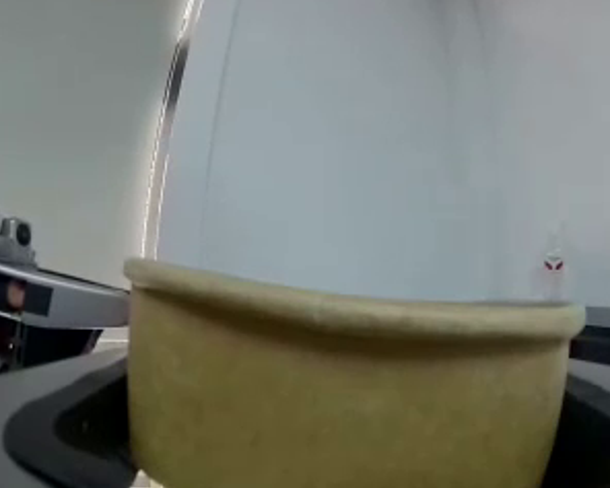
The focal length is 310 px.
Query: What's the range from the camera to point (x=145, y=266)?
Result: 2.9 inches
Query: What's the camera's distance to point (x=578, y=256)?
Result: 29.7 inches
Query: I need the depth offset of point (x=530, y=153) relative to point (x=448, y=433), please.
Result: 32.9 inches
Query: What's the distance from my viewpoint to point (x=487, y=262)?
Result: 40.4 inches
